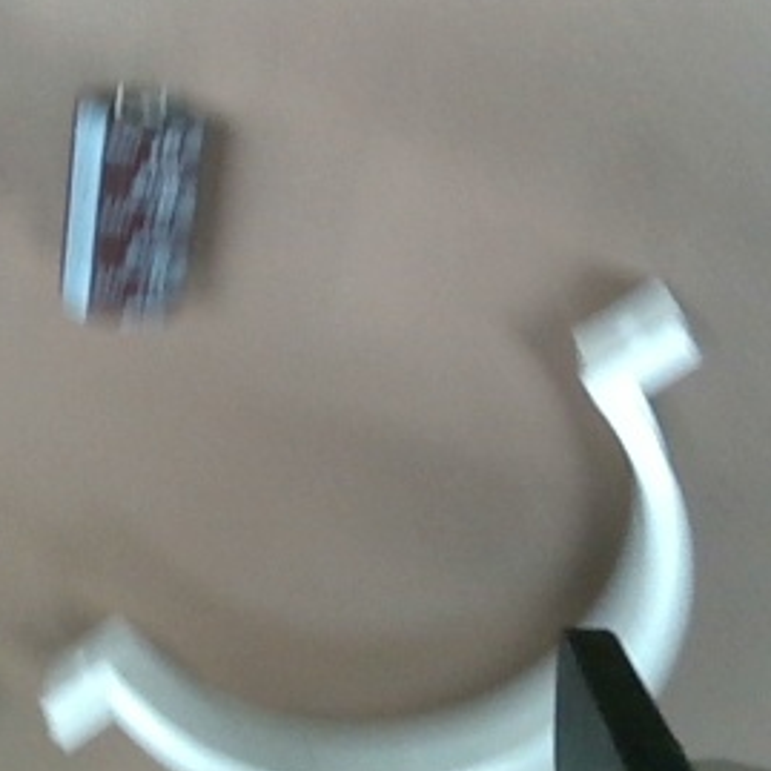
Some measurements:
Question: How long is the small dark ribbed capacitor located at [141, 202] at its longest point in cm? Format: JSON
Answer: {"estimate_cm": 5.5}

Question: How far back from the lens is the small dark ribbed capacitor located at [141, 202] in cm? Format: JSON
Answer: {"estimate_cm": 25.9}

